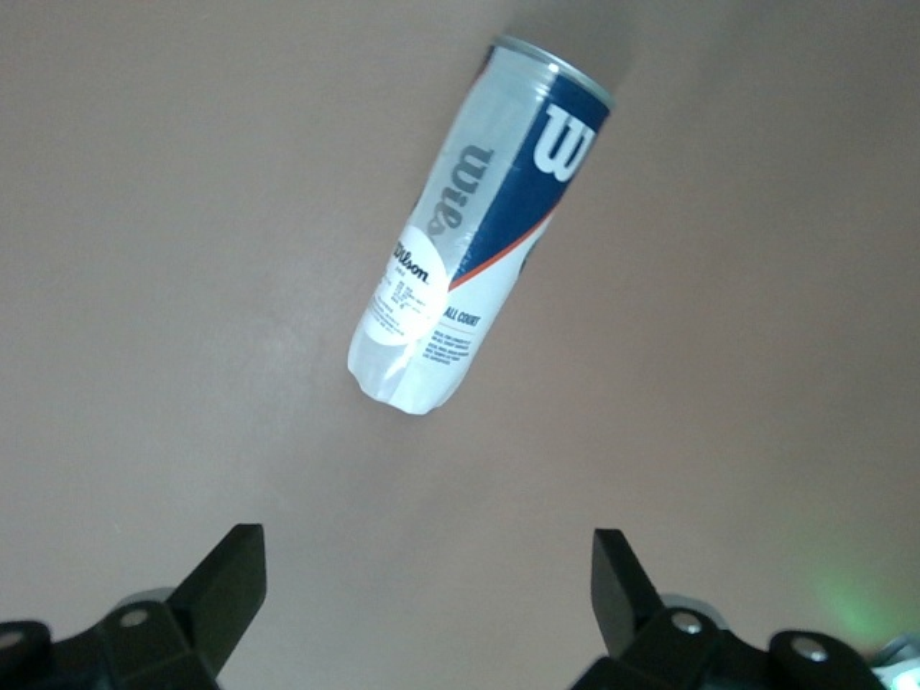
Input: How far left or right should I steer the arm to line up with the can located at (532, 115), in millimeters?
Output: Should be 44 mm to the right.
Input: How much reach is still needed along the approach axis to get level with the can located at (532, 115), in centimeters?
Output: About 12.9 cm along the axis.
